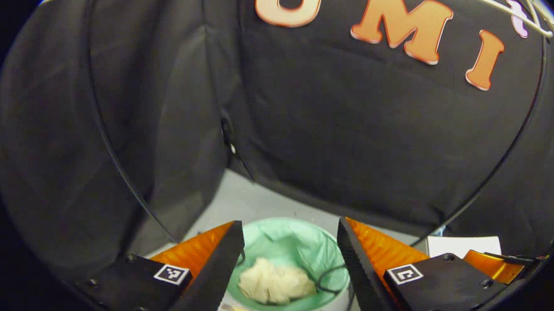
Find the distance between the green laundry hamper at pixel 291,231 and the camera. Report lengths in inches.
25.3

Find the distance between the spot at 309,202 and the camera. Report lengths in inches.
45.6

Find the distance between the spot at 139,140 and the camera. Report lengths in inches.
27.9

